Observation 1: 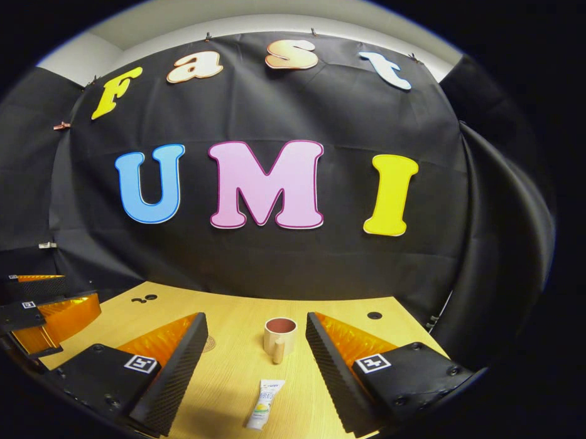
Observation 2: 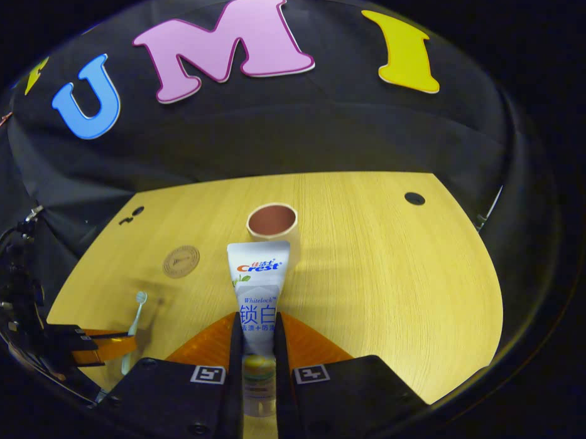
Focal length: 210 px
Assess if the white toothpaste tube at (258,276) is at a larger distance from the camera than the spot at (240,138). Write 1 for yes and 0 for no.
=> 0
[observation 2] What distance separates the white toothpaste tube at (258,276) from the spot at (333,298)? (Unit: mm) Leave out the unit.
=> 178
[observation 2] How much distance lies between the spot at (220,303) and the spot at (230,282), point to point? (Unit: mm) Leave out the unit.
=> 45
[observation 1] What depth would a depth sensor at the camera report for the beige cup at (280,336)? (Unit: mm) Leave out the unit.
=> 367
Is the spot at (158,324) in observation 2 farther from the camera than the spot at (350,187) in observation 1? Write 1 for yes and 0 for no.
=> 0
